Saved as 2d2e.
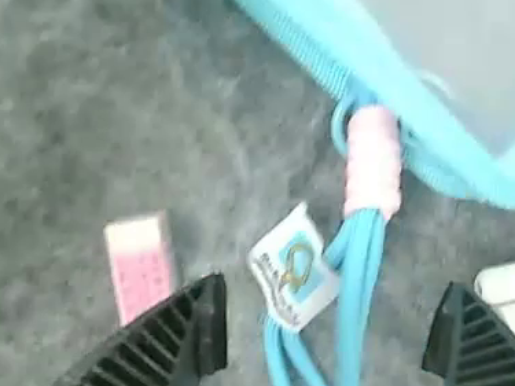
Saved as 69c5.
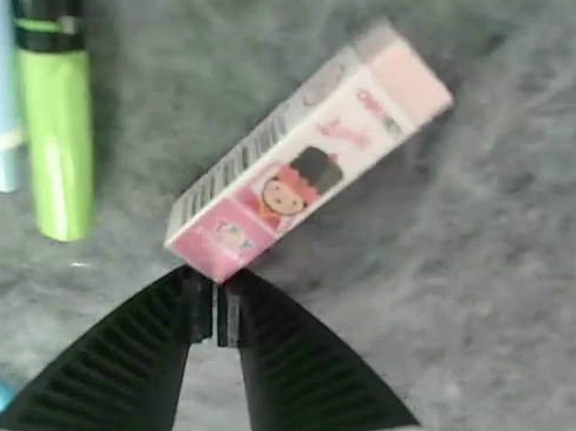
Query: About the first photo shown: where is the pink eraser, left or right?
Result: Left
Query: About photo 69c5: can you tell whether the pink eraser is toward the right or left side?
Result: Right
